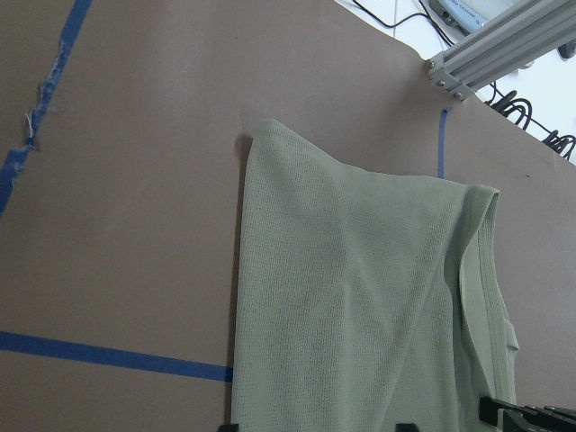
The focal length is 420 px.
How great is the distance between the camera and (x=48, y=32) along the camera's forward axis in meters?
0.295

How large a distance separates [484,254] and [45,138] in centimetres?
46.5

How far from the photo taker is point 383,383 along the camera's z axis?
0.370 metres

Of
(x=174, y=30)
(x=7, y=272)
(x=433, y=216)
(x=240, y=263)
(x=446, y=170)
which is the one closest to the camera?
(x=7, y=272)

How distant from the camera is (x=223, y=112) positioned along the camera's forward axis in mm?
356

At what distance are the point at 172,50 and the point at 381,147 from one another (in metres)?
0.231

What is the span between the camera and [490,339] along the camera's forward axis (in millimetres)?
460

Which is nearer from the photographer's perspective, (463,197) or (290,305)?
(290,305)

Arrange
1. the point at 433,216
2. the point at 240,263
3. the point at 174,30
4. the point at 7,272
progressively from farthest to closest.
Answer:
1. the point at 433,216
2. the point at 174,30
3. the point at 240,263
4. the point at 7,272

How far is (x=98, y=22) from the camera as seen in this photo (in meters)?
0.316

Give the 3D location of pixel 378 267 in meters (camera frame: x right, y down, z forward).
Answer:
(0.087, 0.048, 0.403)

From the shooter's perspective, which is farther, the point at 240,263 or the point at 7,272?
the point at 240,263

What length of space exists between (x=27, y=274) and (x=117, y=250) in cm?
5.4

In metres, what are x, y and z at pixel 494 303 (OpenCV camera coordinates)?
(0.236, 0.098, 0.480)

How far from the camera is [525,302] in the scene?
20.72 inches

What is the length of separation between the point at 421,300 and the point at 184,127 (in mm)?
281

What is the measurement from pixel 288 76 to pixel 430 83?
8.61 inches

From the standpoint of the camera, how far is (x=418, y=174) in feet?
1.558

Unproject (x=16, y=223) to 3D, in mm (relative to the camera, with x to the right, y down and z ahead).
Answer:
(-167, 3, 257)

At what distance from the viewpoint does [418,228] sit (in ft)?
1.472

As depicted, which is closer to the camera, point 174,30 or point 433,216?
point 174,30

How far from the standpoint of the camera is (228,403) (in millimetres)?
300

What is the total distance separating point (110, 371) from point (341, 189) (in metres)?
0.248
